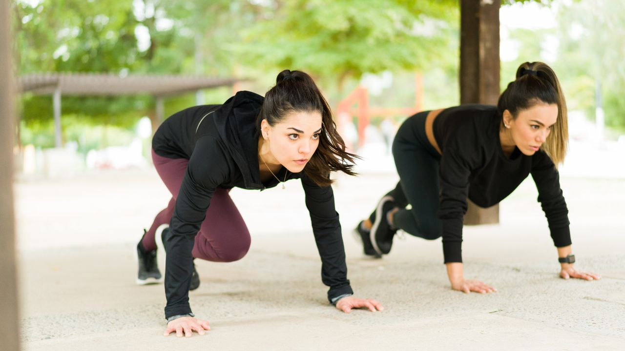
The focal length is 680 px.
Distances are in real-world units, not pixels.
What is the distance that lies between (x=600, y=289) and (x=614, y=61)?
19575 mm

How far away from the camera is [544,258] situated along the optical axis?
16.3 ft

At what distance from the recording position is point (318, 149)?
3.25 meters

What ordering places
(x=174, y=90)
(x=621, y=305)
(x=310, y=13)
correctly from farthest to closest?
1. (x=174, y=90)
2. (x=310, y=13)
3. (x=621, y=305)

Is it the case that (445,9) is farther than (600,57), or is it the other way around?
(600,57)

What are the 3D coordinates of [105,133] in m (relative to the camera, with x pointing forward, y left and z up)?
(42.41, 12.94, 2.61)

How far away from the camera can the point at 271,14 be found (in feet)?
94.7

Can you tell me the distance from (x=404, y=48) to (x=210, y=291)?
16.7 meters

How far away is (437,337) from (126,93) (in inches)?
947

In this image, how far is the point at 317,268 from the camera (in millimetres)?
4918

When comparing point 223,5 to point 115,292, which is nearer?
point 115,292

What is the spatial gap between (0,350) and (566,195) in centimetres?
1004

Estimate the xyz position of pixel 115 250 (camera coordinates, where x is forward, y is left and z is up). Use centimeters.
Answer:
(620, 180, -69)

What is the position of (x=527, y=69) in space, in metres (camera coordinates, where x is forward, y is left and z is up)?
(3.81, -1.21, 0.60)

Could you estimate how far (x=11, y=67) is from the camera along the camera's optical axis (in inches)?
71.8

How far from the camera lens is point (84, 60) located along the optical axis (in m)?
26.1

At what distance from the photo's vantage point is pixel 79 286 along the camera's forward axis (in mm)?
4453

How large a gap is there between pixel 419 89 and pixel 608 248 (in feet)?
95.8

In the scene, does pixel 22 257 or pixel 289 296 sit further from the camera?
pixel 22 257

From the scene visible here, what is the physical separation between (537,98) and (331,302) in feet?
4.99

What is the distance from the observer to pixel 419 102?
110 feet

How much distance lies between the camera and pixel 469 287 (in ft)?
12.5

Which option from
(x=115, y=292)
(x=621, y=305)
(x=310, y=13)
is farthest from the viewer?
(x=310, y=13)
